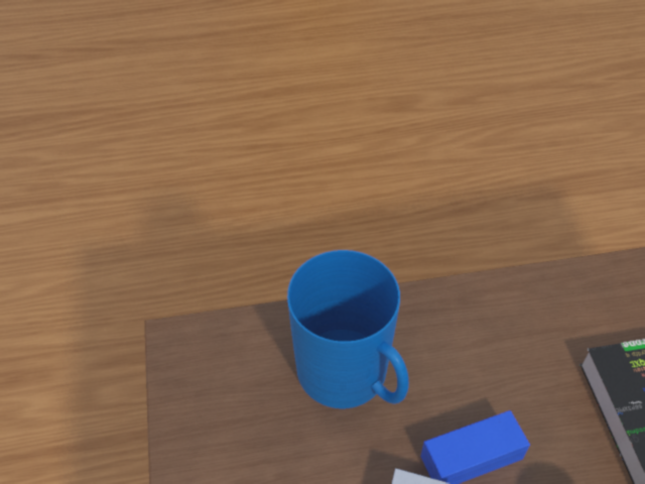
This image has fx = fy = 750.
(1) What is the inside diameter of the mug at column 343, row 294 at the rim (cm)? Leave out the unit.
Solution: 9.3
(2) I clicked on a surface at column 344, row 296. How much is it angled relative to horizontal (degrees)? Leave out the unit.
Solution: 88
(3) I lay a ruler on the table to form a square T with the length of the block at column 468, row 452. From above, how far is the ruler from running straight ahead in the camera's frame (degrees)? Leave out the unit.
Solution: 20
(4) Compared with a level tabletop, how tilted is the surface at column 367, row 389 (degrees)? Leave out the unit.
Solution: 87
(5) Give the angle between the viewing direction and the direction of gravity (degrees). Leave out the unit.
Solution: 39
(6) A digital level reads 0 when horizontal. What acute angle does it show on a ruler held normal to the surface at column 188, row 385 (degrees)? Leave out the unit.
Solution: 90
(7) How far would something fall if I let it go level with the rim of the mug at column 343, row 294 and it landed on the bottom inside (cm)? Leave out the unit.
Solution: 12.4
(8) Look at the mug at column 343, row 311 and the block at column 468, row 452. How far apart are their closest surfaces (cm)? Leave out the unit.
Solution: 3.9
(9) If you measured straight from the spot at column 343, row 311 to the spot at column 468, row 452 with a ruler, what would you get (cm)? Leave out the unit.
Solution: 17.9
